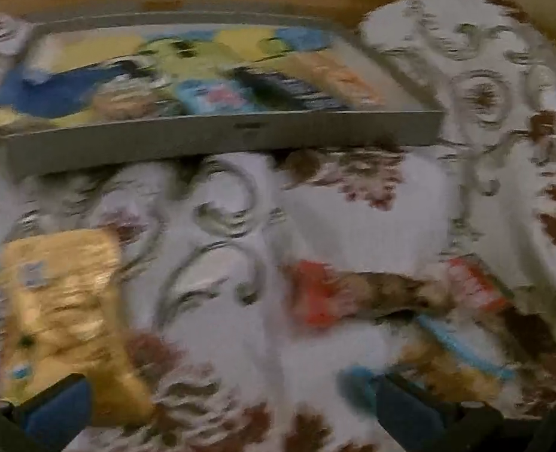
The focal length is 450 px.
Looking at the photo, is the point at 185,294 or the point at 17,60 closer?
the point at 185,294

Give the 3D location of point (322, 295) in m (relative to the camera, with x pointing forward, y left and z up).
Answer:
(0.272, -0.028, -0.043)

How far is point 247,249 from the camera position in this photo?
268 mm

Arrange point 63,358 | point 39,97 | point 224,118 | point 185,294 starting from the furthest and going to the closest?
point 39,97
point 224,118
point 185,294
point 63,358

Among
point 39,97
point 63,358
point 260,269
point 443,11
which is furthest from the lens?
point 443,11

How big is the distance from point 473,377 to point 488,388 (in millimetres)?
12

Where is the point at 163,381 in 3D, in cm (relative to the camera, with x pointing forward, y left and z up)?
(21.7, 5.9, -8.1)

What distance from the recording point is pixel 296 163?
0.333 m

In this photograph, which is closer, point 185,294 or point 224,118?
point 185,294

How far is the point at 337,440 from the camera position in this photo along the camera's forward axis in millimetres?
195

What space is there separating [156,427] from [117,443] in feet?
0.072

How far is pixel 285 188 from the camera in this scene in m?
0.320

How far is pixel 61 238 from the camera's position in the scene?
0.215m

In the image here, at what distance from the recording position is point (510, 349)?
0.795 feet

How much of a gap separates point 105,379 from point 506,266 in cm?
28.8

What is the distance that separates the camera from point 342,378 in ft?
0.765

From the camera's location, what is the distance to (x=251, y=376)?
0.230 meters

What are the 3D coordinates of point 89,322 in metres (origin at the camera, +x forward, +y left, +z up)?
(0.204, 0.094, -0.048)

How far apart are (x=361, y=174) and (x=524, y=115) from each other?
0.577 ft

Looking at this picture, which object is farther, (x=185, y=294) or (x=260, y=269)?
(x=260, y=269)

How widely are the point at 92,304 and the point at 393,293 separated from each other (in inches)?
7.08

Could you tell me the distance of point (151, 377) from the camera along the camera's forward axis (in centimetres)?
21.6

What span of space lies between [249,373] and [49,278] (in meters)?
0.119
